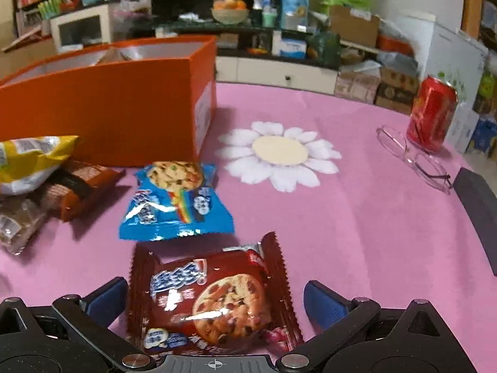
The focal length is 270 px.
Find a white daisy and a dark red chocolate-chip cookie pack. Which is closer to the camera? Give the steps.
White daisy: at (280, 155), depth ≈ 26.7 cm
Dark red chocolate-chip cookie pack: at (213, 303), depth ≈ 11.0 cm
Depths: 11.0 < 26.7
Closer to the camera: dark red chocolate-chip cookie pack
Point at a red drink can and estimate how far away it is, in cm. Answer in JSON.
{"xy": [432, 113], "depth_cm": 27.2}
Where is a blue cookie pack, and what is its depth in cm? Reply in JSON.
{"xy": [173, 202], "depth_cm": 17.3}
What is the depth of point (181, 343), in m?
0.104
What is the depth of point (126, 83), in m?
0.185
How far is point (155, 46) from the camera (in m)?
0.301
